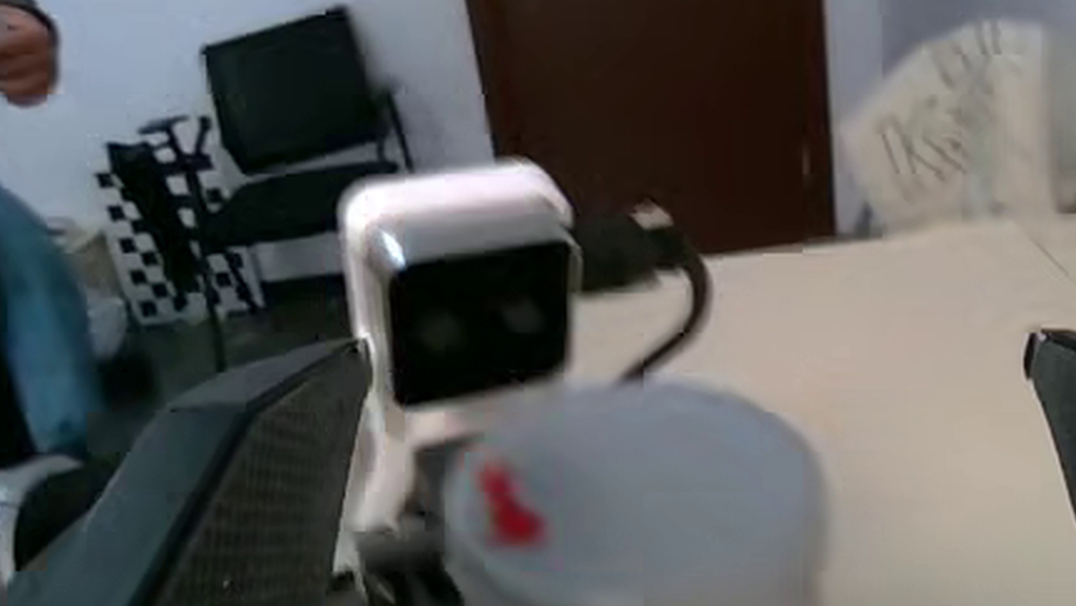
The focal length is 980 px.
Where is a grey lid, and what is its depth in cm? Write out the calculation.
Location: (585, 555)
Edge pixels: (445, 526), (821, 492)
Size in the image = √((821 − 445)² + (526 − 492)²) = 378 px
Physical size ≈ 5.3 cm
Depth = focal length × physical size ÷ size in the image = 980 × 5.3 ÷ 378 = 13.7 cm
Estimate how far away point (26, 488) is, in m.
0.317
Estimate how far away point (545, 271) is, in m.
0.205
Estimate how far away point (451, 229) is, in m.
0.195
